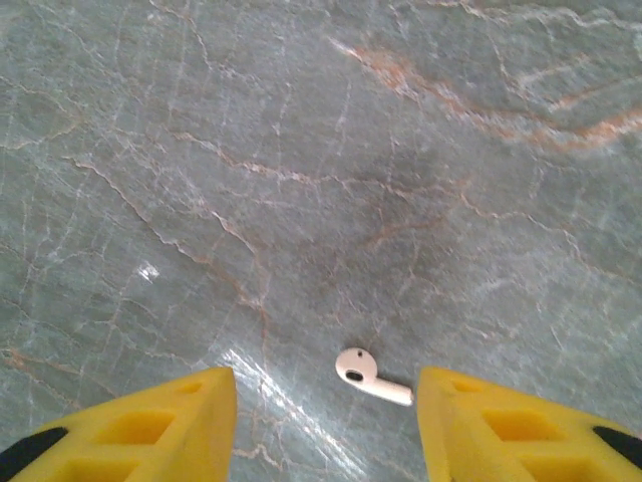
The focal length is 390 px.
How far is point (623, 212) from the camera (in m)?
0.133
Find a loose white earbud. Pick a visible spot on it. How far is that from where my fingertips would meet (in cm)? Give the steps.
Where the fingertips would meet: pixel (326, 385), depth ≈ 9.3 cm
Loose white earbud: pixel (373, 380), depth ≈ 14.8 cm
Forward = object depth − fingertip depth = 14.8 − 9.3 = 5.5 cm
Right of the fingertips ≈ 1.8 cm
Down from the fingertips ≈ 1.9 cm
Distance = √(forward² + right² + down²) = √(5.5² + 1.8² + 1.9²) = 6.1 cm
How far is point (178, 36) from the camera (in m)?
0.150
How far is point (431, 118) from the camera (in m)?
0.139
